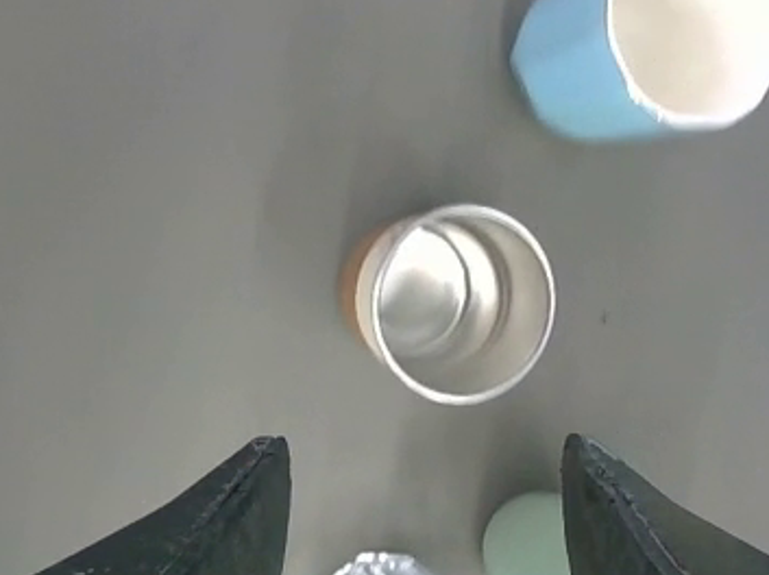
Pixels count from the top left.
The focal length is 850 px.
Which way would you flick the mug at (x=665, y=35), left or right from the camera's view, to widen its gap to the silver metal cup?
right
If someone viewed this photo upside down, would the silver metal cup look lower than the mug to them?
no
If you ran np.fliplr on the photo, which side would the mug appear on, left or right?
left
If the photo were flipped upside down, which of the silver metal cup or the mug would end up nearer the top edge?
the silver metal cup
